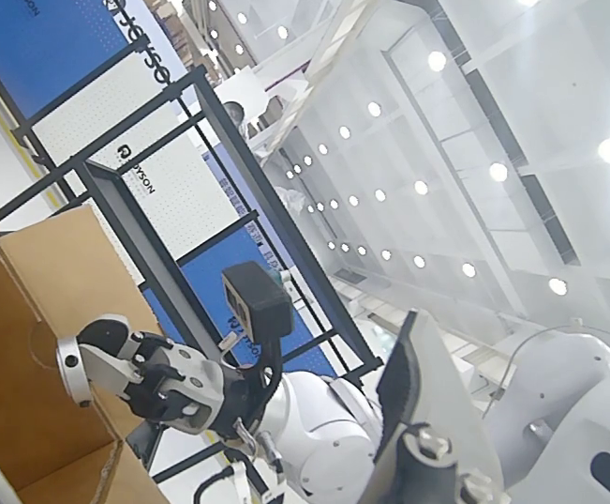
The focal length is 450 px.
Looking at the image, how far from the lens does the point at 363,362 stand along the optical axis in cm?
109.8

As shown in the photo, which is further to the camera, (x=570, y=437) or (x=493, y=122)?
(x=493, y=122)

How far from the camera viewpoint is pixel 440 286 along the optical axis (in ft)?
24.200

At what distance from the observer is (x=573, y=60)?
5.041 m

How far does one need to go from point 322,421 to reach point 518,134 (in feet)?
20.237

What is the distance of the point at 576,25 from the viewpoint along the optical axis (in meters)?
4.843

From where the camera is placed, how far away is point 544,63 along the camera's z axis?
5.252 m

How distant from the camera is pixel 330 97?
23.170ft

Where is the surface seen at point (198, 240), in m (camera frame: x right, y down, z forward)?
(-0.712, -0.083, 3.012)

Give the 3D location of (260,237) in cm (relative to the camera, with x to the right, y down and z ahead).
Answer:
(-31.5, -10.1, 323.3)

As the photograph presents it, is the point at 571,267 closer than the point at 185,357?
No

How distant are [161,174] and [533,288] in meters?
5.568

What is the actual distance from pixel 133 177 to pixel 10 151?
798 mm

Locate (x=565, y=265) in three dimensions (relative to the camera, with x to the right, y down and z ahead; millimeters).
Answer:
(3149, 183, 6345)

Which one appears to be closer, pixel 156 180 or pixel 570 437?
pixel 570 437

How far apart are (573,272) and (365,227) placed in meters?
2.615

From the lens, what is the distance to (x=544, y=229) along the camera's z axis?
629.7 cm

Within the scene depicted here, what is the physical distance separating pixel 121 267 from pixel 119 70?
2.931 metres

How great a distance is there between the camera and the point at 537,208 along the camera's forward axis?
6.253 metres

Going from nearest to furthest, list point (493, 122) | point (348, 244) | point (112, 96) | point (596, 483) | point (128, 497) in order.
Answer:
point (128, 497) → point (596, 483) → point (112, 96) → point (493, 122) → point (348, 244)

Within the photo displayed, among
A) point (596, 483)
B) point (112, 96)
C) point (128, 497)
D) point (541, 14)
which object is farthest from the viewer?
point (541, 14)

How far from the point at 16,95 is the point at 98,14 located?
0.768 meters

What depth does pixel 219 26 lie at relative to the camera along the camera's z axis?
6546 mm
